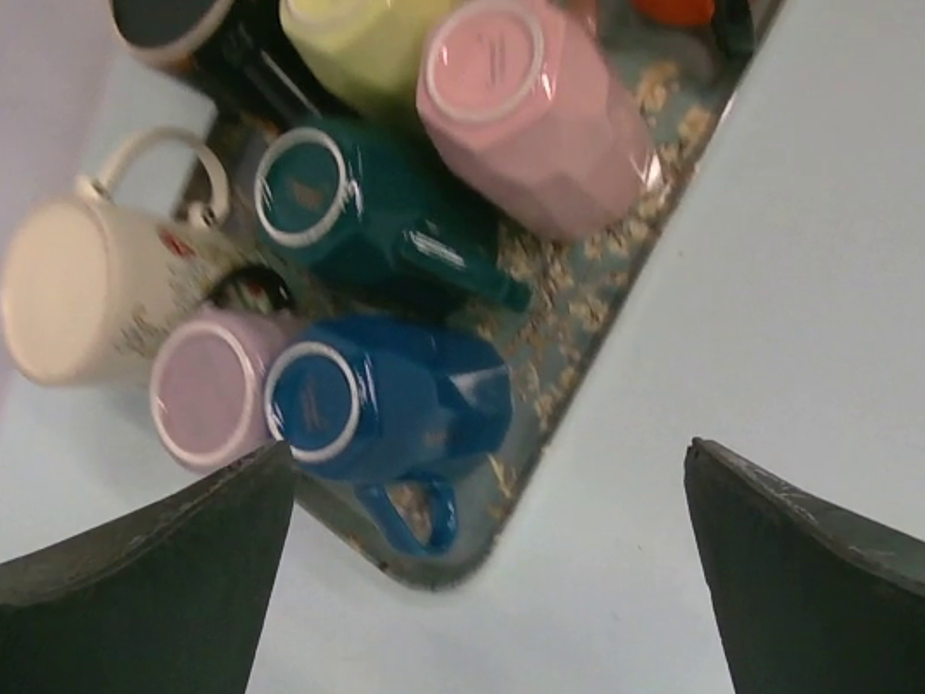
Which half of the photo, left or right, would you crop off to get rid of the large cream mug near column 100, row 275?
Left.
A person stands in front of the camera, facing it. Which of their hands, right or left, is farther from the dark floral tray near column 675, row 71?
Right.
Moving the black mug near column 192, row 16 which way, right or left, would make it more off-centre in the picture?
Left.
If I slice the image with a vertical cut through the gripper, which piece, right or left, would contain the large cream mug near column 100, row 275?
Left.
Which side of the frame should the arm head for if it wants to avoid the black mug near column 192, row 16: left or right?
Right.
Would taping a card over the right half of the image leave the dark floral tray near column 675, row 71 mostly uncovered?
No.
